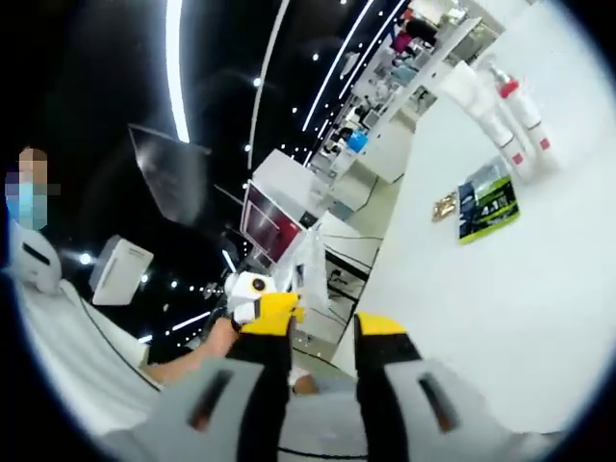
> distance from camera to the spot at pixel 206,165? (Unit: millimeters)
Roughly 456 mm from the viewpoint.
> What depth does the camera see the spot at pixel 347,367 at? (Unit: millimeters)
That's 326 mm.
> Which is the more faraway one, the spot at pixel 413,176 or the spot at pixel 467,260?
It would be the spot at pixel 413,176.
